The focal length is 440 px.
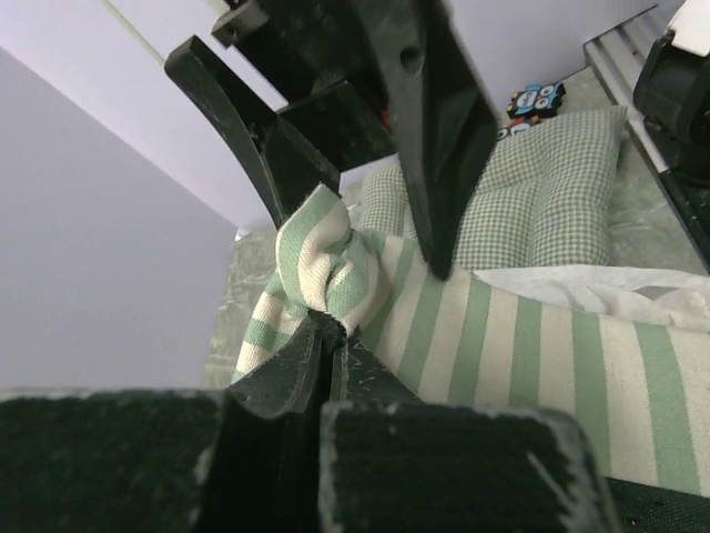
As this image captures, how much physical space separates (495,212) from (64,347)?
58.9 cm

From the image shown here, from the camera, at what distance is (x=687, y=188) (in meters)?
0.429

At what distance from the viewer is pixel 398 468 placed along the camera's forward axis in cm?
3.1

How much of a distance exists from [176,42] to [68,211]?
11.78 inches

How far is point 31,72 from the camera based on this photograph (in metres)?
0.665

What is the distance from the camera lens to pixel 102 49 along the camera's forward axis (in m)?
0.635

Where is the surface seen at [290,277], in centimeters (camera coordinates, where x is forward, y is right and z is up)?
(12.4, -1.8, -0.2)

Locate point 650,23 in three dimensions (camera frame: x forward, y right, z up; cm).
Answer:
(56.6, 39.1, 32.3)

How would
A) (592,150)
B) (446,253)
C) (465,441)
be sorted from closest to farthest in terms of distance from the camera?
(465,441), (446,253), (592,150)

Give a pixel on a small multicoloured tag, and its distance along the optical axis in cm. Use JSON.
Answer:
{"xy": [535, 100], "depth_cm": 59.6}

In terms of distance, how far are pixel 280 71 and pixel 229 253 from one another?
28.90 inches

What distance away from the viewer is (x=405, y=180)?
162 mm

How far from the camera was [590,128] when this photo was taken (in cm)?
47.2

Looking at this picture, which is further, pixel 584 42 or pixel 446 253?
pixel 584 42

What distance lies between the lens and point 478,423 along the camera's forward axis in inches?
1.29

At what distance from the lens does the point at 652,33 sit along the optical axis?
555 mm

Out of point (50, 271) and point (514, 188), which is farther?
point (50, 271)

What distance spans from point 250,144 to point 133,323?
59.2 cm
